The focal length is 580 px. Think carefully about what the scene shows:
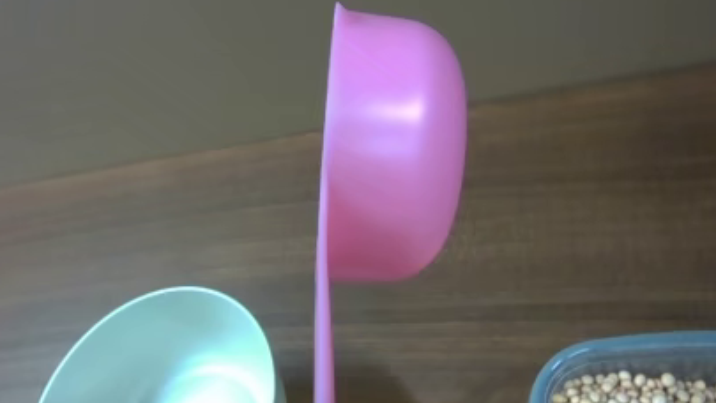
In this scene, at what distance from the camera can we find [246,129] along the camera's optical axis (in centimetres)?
61.3

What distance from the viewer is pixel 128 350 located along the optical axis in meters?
0.40

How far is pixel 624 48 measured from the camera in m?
0.51

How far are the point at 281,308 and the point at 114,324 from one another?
0.455 feet

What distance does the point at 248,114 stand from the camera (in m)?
0.60

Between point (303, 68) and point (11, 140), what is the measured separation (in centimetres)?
37.0

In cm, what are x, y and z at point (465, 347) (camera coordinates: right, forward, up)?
(7.7, 41.0, -10.5)

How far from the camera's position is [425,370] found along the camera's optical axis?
0.41 meters

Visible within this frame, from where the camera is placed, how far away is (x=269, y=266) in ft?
1.67

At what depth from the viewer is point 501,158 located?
0.52 metres

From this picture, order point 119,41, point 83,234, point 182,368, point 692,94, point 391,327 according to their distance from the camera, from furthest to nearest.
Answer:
point 83,234 > point 119,41 > point 692,94 > point 391,327 > point 182,368

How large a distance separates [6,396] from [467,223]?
17.49 inches

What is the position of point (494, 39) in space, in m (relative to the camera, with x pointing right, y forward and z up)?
(0.117, 0.513, 0.139)

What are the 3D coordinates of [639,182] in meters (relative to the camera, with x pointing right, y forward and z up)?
(0.219, 0.459, 0.014)

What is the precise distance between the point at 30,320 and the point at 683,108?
2.071ft

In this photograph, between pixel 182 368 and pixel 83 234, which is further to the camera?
pixel 83 234

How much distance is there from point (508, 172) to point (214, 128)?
12.19 inches

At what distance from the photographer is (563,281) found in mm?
422

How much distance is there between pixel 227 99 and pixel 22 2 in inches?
7.87

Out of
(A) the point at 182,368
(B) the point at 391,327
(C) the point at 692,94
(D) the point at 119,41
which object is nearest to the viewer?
(A) the point at 182,368

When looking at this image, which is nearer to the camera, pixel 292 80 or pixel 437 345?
pixel 437 345

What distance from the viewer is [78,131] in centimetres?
63.2

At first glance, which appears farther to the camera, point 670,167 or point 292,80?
point 292,80
